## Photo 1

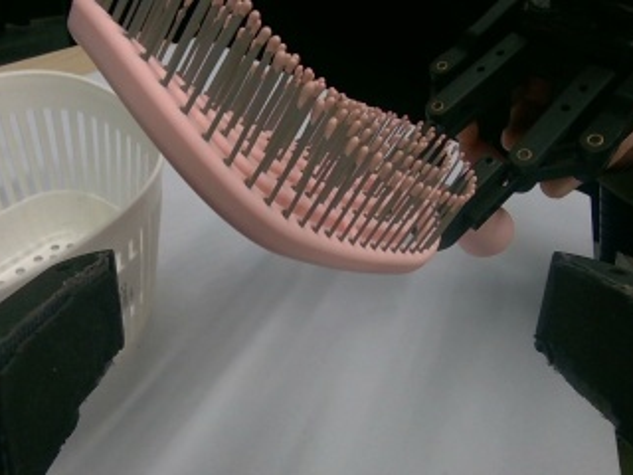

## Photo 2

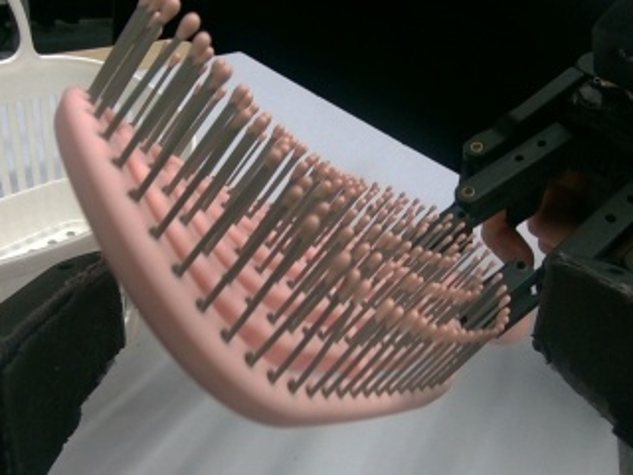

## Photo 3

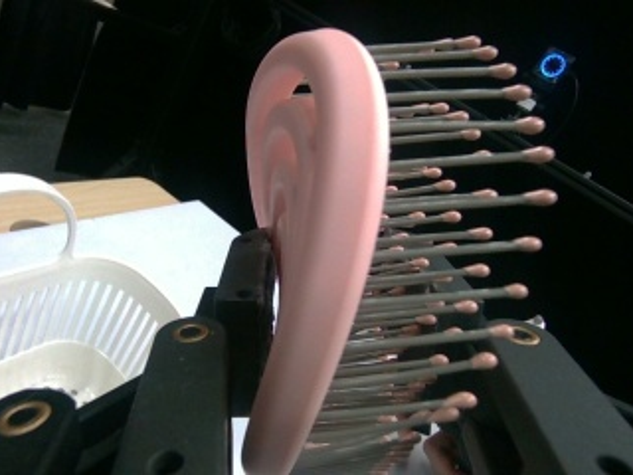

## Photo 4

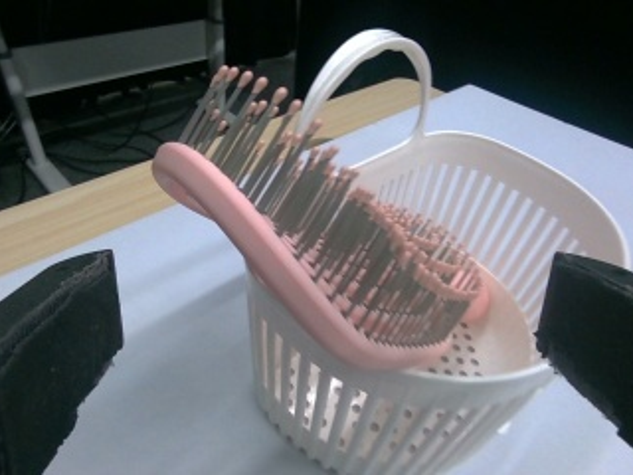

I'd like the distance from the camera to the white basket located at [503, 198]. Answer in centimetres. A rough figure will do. 24 cm
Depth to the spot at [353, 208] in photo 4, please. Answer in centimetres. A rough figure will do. 10 cm
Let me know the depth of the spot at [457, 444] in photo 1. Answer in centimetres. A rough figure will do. 23 cm
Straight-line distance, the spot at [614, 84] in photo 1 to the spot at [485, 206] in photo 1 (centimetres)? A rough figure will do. 6 cm
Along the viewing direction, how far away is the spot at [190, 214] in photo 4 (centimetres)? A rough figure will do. 31 cm
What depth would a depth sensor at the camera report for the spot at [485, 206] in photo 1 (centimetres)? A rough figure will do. 17 cm
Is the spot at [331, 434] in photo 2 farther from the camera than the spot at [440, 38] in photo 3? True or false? False
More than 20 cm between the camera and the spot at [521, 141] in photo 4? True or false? True
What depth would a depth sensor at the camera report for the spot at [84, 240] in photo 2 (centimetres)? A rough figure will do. 12 cm
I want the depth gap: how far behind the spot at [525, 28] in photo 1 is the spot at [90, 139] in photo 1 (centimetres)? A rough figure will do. 4 cm
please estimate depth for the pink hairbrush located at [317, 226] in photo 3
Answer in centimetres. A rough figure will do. 5 cm
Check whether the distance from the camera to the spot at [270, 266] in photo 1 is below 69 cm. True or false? True
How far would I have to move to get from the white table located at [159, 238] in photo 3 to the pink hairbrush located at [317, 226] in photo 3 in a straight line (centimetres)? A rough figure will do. 48 cm
